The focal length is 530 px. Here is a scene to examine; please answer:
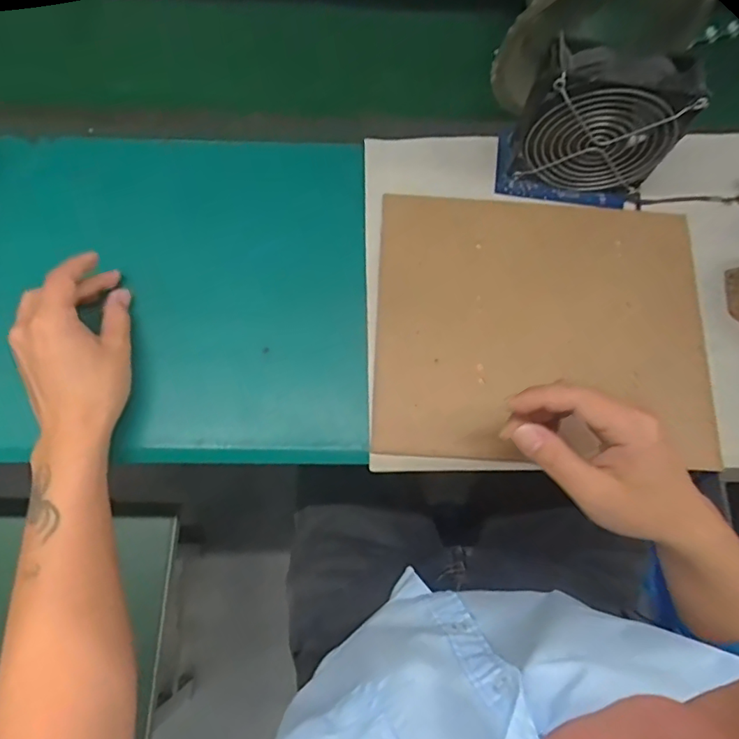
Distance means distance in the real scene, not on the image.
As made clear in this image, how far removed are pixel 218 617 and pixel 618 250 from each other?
1006 millimetres

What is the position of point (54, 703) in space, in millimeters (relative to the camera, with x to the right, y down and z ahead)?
(-188, 199, 316)

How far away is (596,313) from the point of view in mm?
461

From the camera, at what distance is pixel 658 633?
38.6 cm

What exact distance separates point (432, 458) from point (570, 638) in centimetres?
16.6

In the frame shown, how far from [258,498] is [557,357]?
0.834m

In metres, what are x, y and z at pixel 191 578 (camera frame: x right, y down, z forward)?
(-0.362, 0.424, 1.076)

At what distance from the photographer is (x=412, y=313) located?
45.4 cm

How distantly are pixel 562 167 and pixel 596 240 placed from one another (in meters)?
0.072

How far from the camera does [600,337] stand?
0.451 meters

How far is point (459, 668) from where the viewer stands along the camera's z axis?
0.371 m

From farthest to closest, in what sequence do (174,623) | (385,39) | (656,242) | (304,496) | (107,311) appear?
(174,623) > (304,496) > (385,39) > (656,242) > (107,311)

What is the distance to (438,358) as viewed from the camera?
0.445 m

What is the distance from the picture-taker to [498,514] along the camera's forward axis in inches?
25.74

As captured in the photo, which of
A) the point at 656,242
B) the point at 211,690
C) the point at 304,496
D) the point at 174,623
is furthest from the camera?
the point at 211,690

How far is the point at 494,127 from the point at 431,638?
1.497 ft

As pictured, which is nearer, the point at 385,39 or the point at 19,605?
the point at 19,605

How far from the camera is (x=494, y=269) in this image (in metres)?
0.485

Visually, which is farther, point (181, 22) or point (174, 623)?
point (174, 623)

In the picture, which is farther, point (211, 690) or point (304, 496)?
point (211, 690)

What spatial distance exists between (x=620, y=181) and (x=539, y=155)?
7.8 centimetres

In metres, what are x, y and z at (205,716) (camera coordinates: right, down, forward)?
(-0.313, 0.661, 1.010)

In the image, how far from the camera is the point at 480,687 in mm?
346
